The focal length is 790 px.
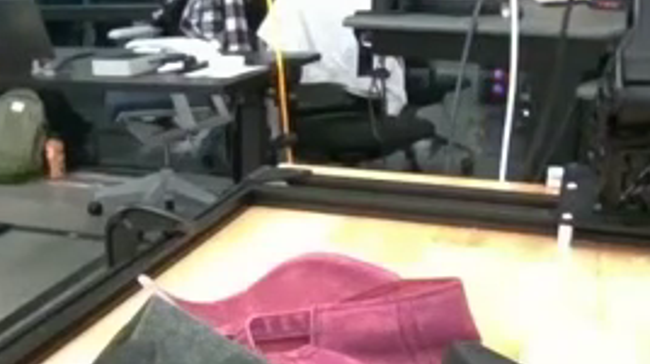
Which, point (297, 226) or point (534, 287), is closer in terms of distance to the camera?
point (534, 287)

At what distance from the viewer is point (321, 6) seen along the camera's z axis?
2.674m

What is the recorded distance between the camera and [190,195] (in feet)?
9.577

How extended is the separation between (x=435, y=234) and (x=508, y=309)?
0.162 metres

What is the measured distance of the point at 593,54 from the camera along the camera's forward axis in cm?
115.0

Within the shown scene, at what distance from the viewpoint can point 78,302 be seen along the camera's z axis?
53.5 cm

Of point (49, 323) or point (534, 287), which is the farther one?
point (534, 287)

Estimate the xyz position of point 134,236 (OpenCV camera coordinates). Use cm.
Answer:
(-16.5, 4.7, 66.3)

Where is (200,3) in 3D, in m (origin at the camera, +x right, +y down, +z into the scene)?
(-0.434, -0.605, 2.696)

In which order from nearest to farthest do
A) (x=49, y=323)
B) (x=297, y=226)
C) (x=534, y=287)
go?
(x=49, y=323) < (x=534, y=287) < (x=297, y=226)

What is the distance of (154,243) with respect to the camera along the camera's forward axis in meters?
0.644

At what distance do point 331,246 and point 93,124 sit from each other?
2886mm

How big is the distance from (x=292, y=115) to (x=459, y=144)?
69.3 centimetres

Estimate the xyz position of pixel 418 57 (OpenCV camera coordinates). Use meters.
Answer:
(0.146, -0.200, 1.319)

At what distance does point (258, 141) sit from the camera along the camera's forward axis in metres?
2.306

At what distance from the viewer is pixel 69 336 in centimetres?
50.9

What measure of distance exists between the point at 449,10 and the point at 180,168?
1941mm

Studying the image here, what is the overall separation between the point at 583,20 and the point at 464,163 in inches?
67.66

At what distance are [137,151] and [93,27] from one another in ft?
1.913

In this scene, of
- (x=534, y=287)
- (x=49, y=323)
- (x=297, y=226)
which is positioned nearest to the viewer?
(x=49, y=323)

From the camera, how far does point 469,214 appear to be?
75.9 cm

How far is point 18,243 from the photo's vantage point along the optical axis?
8.424ft

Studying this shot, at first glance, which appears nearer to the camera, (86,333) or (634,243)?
(86,333)
